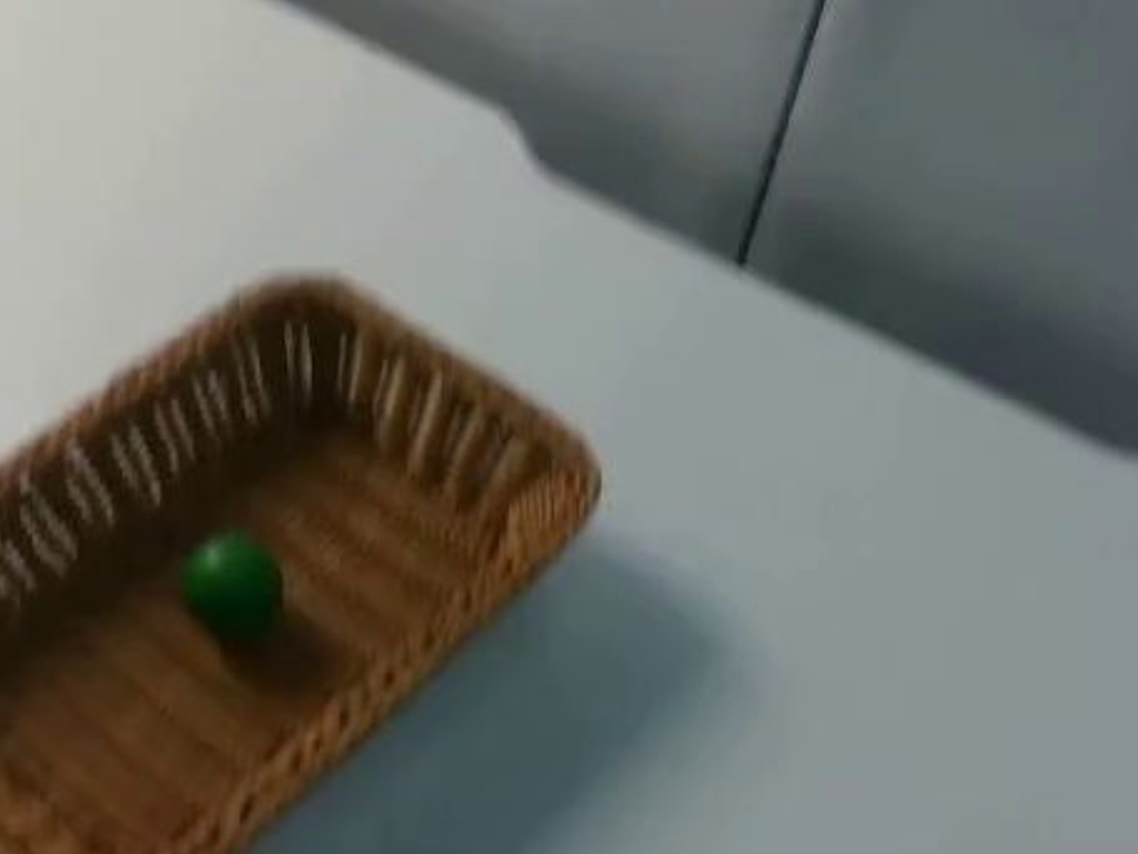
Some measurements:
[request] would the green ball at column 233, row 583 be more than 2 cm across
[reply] Yep.
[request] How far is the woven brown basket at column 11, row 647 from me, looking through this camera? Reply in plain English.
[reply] About 64.5 cm from the camera.
